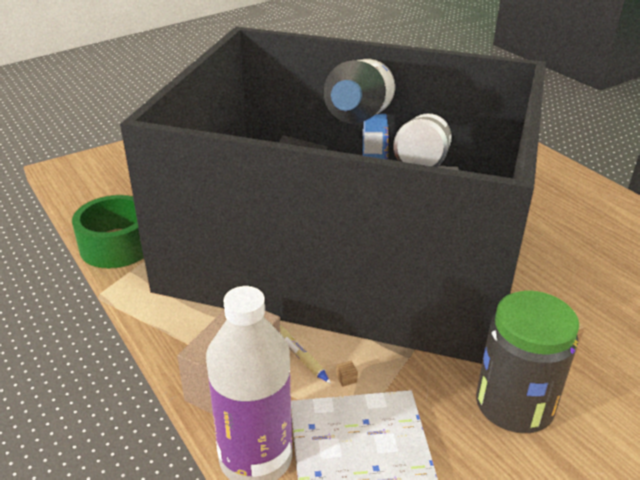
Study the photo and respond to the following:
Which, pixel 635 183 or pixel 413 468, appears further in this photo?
pixel 635 183

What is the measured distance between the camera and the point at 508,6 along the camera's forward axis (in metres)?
3.54

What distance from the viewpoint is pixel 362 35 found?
3.82m

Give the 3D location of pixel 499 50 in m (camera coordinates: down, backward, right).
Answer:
(-1.007, -3.657, 0.954)

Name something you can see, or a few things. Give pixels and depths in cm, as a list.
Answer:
- block [347,373]: 69.0 cm

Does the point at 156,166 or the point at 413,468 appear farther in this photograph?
the point at 156,166

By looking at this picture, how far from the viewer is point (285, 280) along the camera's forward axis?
738 mm

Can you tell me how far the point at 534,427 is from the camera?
64.3 cm

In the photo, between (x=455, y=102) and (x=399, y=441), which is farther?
(x=455, y=102)

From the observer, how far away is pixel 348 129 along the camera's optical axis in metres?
0.94

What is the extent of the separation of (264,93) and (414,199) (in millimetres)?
391

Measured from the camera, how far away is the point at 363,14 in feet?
13.49

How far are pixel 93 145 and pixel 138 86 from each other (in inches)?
22.98

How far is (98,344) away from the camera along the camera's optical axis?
1867 millimetres

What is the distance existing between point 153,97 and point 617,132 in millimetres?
2619

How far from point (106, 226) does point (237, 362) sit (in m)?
0.46

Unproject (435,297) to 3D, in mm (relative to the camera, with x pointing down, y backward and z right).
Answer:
(58, -691, 116)

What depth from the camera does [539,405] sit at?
62.4 centimetres
